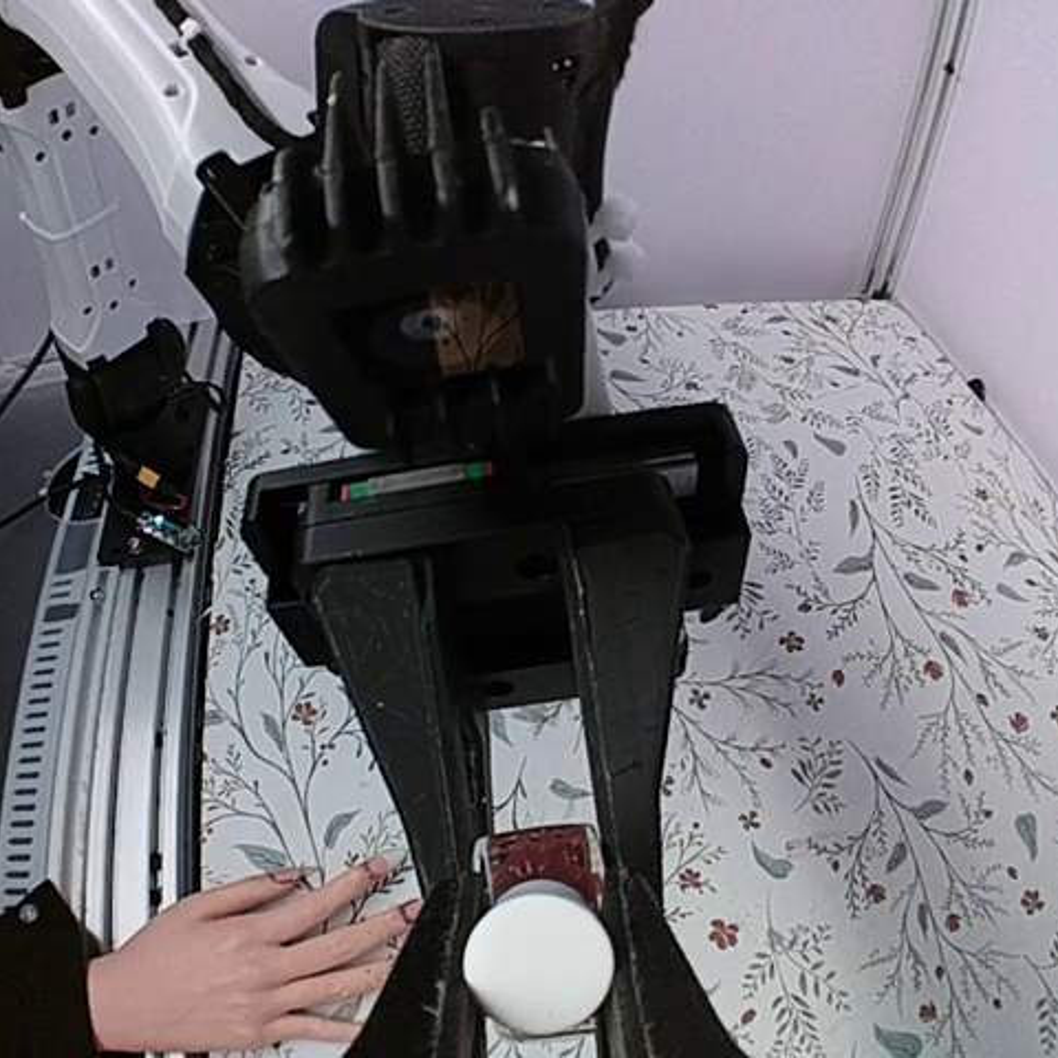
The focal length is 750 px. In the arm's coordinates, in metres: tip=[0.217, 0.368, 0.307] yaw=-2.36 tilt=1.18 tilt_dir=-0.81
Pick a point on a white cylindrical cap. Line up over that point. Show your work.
White cylindrical cap: pixel (538, 957)
Where the gripper would land: (538, 907)
Error right in the image ≈ -0.001 m
Error up in the image ≈ -0.011 m
Image right, in the arm's axes = (cos(yaw), sin(yaw)) = (cos(-2.36), sin(-2.36)) = (-0.710, -0.704)
Image up, in the arm's axes = (-sin(yaw), cos(yaw)) = (0.704, -0.710)
Move = error right * image right + error up * image up = -0.001 * (-0.710, -0.704) + (-0.011) * (0.704, -0.710) = (-0.007, 0.009) m
Target = tip + move = (0.217, 0.368) + (-0.007, 0.009) = (0.210, 0.377) m
Distance to move = sqrt((-0.007)^2 + 0.009^2) = 0.011 m
Lined up already (within 0.02 m)? 0.011 < 0.02, so yes
